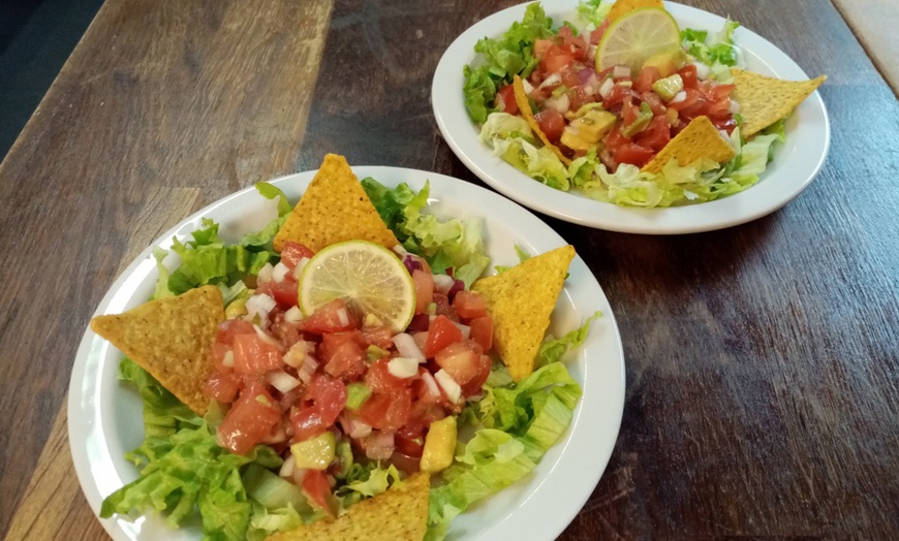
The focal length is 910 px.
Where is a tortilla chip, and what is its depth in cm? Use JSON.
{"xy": [171, 340], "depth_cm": 37.7}
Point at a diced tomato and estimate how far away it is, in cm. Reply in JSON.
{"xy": [248, 421], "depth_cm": 36.3}
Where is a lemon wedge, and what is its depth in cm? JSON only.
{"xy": [360, 283], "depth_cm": 39.9}
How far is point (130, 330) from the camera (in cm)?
36.3
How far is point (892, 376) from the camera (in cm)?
43.0
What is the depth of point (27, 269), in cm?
46.5
